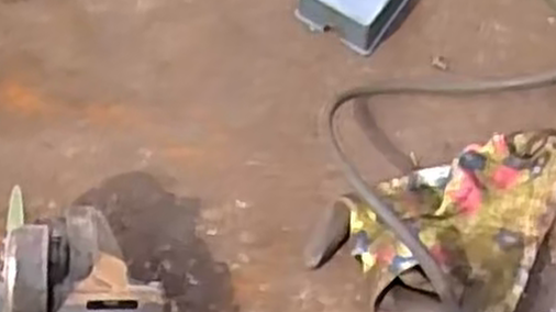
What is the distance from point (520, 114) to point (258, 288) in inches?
8.23

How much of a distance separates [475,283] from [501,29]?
0.618ft

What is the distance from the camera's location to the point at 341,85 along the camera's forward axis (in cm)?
59.7

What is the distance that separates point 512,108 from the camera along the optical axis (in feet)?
1.916

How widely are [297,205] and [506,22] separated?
197 mm

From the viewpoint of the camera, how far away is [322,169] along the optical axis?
1.862 ft

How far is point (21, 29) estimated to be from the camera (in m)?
0.632

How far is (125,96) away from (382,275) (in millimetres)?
220

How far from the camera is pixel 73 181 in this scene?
58.7 centimetres

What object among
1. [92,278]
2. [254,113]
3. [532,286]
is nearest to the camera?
[92,278]

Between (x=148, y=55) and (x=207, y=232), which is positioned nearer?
(x=207, y=232)

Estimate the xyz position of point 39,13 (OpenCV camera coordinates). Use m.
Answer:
(-0.168, -0.099, 0.636)

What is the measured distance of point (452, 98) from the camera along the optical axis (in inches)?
23.18

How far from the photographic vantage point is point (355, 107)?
587mm

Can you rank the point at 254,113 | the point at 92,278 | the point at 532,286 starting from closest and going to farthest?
1. the point at 92,278
2. the point at 532,286
3. the point at 254,113

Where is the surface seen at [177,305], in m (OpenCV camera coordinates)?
(-0.063, 0.094, 0.544)

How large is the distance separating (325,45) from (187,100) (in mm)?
102

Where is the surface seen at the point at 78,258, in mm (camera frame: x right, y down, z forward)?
(-111, 57, 490)

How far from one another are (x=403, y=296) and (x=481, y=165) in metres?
0.099

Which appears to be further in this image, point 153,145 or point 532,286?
point 153,145

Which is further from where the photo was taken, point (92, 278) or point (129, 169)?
point (129, 169)

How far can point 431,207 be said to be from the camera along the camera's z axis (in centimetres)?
53.8

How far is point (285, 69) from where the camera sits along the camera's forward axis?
1.976 ft
